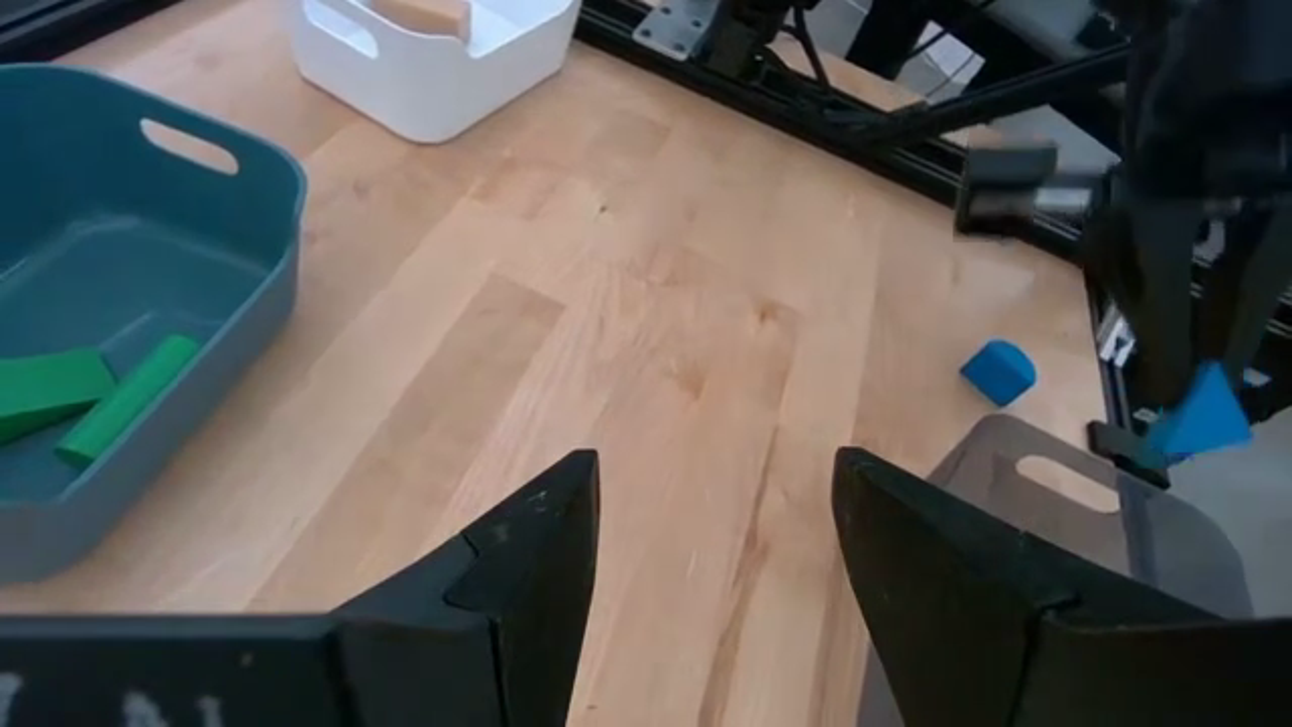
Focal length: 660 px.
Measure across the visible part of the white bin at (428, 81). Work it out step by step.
Actual size ≈ 17.7 cm
Edges: (301, 71), (554, 71)
Size in the image = 554 - 301 = 253 px
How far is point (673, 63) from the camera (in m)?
0.551
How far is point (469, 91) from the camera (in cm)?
42.5
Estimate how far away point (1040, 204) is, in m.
0.270
